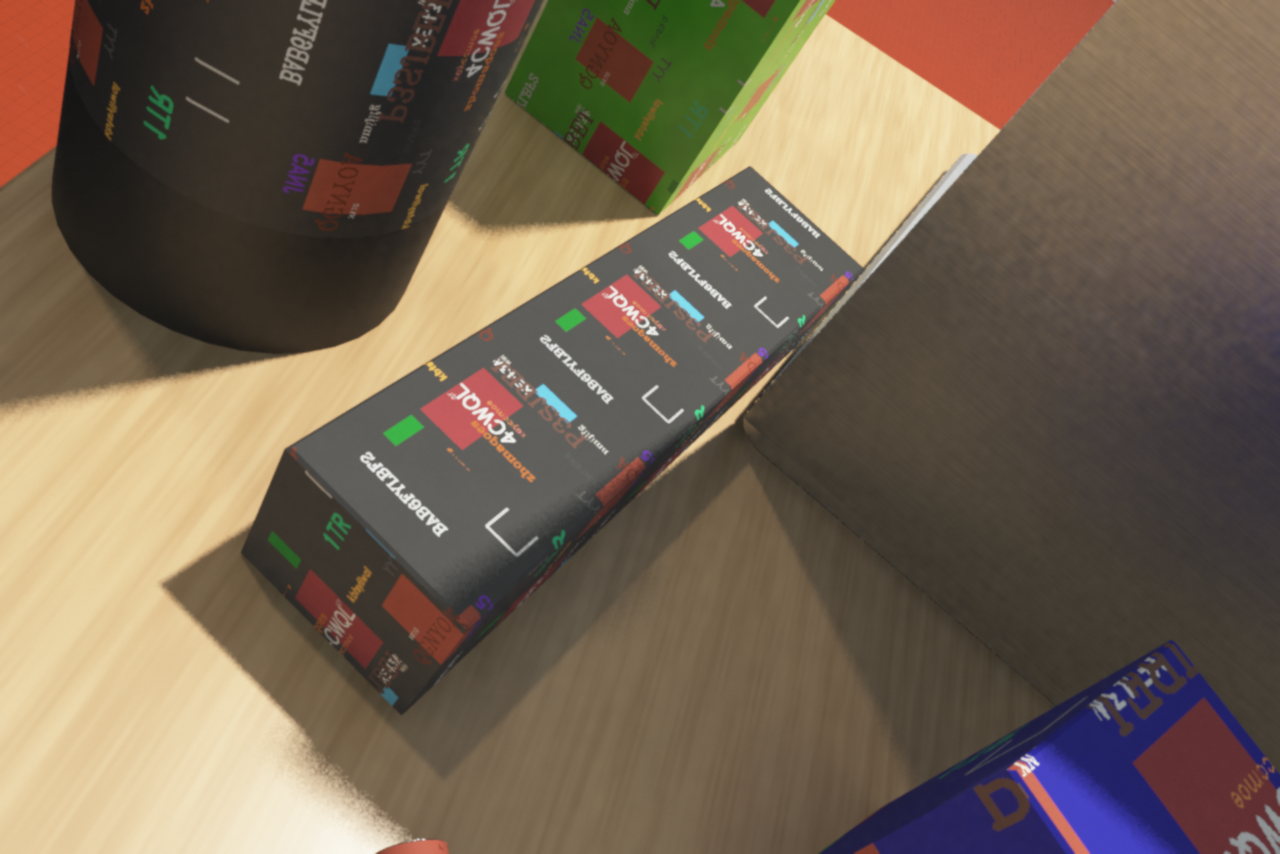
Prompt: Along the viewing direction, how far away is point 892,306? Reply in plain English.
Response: The depth of point 892,306 is 0.256 metres.

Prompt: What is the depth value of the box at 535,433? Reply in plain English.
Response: The depth of the box at 535,433 is 0.234 metres.

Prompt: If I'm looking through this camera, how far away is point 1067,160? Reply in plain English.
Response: Seen from the camera, point 1067,160 lies at a depth of 0.205 metres.

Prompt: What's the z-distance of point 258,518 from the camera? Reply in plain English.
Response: The distance from the camera to point 258,518 is 0.220 metres.

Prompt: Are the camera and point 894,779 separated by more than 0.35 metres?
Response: Nope.

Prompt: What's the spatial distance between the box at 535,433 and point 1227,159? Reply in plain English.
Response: The direct distance between the box at 535,433 and point 1227,159 works out to 0.137 metres.

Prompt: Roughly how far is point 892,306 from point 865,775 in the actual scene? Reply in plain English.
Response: Between point 892,306 and point 865,775, the distance is 0.114 metres.

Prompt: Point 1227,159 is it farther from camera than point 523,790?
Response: Nope.

